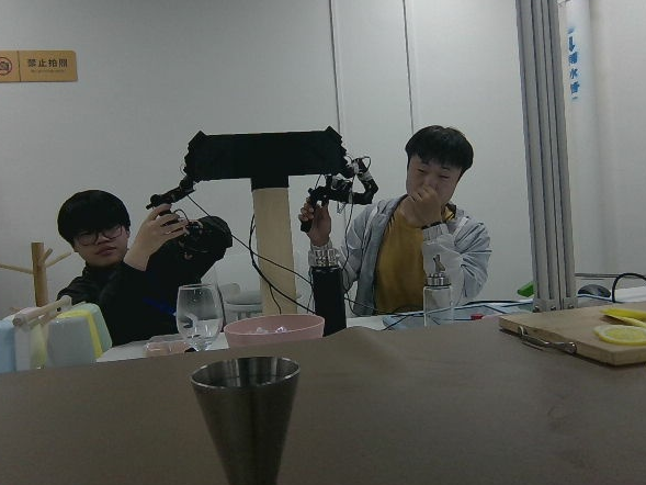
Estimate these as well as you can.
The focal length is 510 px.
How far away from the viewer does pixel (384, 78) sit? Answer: 281 centimeters.
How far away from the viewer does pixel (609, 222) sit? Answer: 268 centimeters.
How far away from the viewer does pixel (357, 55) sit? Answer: 278 centimeters.
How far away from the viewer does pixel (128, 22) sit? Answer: 253 centimeters.
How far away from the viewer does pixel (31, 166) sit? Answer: 244 centimeters.
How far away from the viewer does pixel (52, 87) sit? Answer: 246 centimeters.
